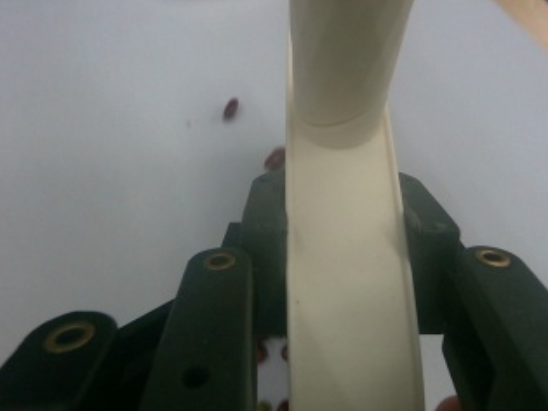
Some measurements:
### is the spot at pixel 531,255 further away than 10 cm from cam
Yes

### In three-dimensional space, how far apart are the spot at pixel 531,255 and the spot at pixel 387,326?
16.9 cm

### Which one's further back, the spot at pixel 136,124 or the spot at pixel 235,51?
The spot at pixel 235,51

### Would the spot at pixel 228,300 be more than 4 cm from the camera in this shot?
Yes

### Not the pixel distance, the real one: how far is the spot at pixel 136,124 from the spot at pixel 468,47?
24.4 cm

